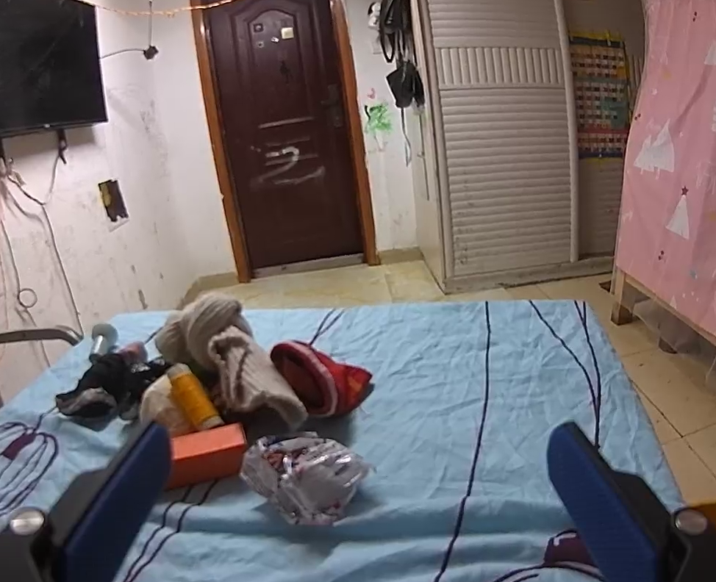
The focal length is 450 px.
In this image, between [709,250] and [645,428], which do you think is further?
[709,250]

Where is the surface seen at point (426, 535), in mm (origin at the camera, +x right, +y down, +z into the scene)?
(36, 127, 210)

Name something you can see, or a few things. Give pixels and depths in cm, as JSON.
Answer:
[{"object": "crumpled wrapper", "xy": [305, 477], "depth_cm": 22.9}, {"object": "tabletop", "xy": [498, 400], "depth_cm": 31.1}]

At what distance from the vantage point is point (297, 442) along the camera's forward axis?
254mm

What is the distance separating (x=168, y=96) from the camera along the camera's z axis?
238.8 cm

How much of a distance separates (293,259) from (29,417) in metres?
2.581

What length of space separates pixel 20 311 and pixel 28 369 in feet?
0.588

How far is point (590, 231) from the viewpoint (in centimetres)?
224.5

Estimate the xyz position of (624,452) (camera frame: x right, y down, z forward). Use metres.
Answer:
(0.169, 0.101, 0.238)

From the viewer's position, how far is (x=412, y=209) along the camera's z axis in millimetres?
2757

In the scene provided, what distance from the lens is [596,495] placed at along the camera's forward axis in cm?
8.0

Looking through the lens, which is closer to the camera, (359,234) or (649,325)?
(649,325)

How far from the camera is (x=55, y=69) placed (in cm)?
121.7

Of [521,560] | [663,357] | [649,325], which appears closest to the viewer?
[521,560]

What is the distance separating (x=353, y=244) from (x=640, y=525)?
284.0 centimetres

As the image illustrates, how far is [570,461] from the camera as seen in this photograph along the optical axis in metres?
0.096

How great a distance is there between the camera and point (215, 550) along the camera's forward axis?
20.9cm

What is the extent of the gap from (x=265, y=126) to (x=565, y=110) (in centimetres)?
172.2
